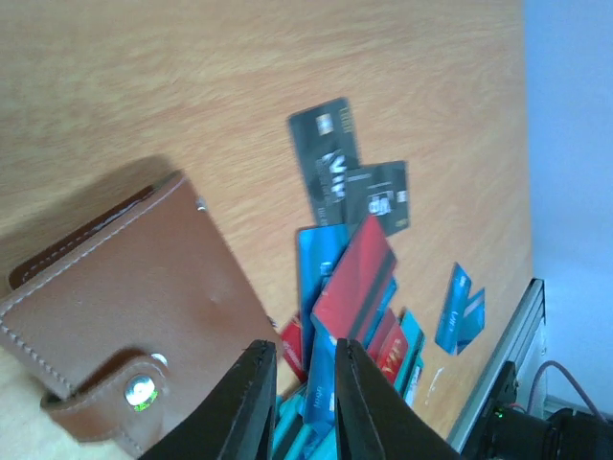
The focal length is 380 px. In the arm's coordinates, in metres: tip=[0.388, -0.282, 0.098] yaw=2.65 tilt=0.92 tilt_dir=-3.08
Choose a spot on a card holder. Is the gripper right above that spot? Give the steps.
Card holder: at (135, 311)
Where the gripper would land: (170, 311)
Gap right in the image ≈ -0.014 m
Gap up in the image ≈ 0.003 m
Image right, in the arm's axes = (cos(yaw), sin(yaw)) = (cos(2.65), sin(2.65)) = (-0.882, 0.472)
Image up, in the arm's axes = (-sin(yaw), cos(yaw)) = (-0.472, -0.882)
Move = gap right × image right + gap up × image up = -0.014 × (-0.882, 0.472) + 0.003 × (-0.472, -0.882) = (0.011, -0.009) m
Target = tip + move = (0.388, -0.282) + (0.011, -0.009) = (0.399, -0.291) m
Length of the move = √(0.011² + (-0.009)²) = 0.014 m
Lined up (within 0.02 m)? 0.014 < 0.02, so yes
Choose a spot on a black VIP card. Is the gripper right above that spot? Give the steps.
Black VIP card: at (322, 129)
Where the gripper would land: (170, 311)
Gap right in the image ≈ 0.099 m
Gap up in the image ≈ 0.088 m
Image right, in the arm's axes = (cos(yaw), sin(yaw)) = (cos(2.65), sin(2.65)) = (-0.882, 0.472)
Image up, in the arm's axes = (-sin(yaw), cos(yaw)) = (-0.472, -0.882)
Move = gap right × image right + gap up × image up = 0.099 × (-0.882, 0.472) + 0.088 × (-0.472, -0.882) = (-0.129, -0.031) m
Target = tip + move = (0.388, -0.282) + (-0.129, -0.031) = (0.259, -0.313) m
Length of the move = √((-0.129)² + (-0.031)²) = 0.133 m
Lined up (within 0.02 m)? 0.133 ≥ 0.02, so no
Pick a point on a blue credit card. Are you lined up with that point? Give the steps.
Blue credit card: at (322, 244)
Where the gripper would land: (170, 311)
Gap right in the image ≈ 0.103 m
Gap up in the image ≈ 0.021 m
Image right, in the arm's axes = (cos(yaw), sin(yaw)) = (cos(2.65), sin(2.65)) = (-0.882, 0.472)
Image up, in the arm's axes = (-sin(yaw), cos(yaw)) = (-0.472, -0.882)
Move = gap right × image right + gap up × image up = 0.103 × (-0.882, 0.472) + 0.021 × (-0.472, -0.882) = (-0.101, 0.030) m
Target = tip + move = (0.388, -0.282) + (-0.101, 0.030) = (0.287, -0.252) m
Length of the move = √((-0.101)² + 0.030²) = 0.105 m
Lined up (within 0.02 m)? 0.105 ≥ 0.02, so no
